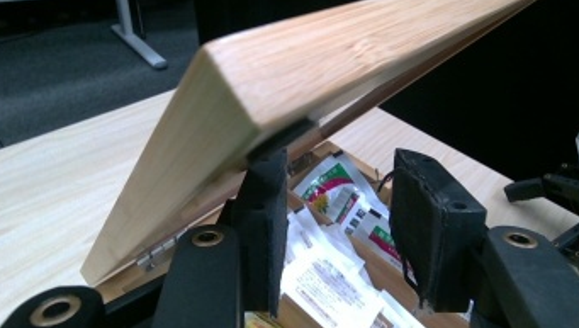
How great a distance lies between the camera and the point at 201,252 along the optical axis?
0.07 m

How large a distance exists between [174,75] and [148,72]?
12.0 cm

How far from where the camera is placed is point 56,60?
1.77 m

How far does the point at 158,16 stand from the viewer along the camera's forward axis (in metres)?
2.33

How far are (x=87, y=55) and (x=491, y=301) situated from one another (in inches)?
83.78

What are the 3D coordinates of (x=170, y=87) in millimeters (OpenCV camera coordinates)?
(-541, -349, 1712)

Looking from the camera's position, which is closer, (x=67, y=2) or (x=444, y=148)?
(x=444, y=148)

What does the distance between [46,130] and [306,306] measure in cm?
147.8

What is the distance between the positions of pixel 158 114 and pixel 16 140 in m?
1.16

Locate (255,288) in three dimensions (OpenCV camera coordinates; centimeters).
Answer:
(-0.7, 2.6, 7.9)

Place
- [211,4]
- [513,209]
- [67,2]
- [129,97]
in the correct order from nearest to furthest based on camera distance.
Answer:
1. [513,209]
2. [211,4]
3. [129,97]
4. [67,2]

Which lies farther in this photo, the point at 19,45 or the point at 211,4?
the point at 19,45

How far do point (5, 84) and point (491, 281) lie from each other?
6.455ft

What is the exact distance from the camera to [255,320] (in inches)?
9.35

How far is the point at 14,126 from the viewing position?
4.550 ft

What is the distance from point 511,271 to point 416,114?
0.85 metres

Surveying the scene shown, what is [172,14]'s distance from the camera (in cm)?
237.6

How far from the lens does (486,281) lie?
0.07 metres

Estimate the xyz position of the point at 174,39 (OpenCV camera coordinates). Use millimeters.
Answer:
(-644, -695, 2094)

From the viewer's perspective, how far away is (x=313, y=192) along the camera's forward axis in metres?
0.32

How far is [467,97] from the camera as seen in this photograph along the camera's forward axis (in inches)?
29.91

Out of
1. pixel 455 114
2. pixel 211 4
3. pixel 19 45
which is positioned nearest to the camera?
pixel 455 114

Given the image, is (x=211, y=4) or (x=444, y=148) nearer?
(x=444, y=148)
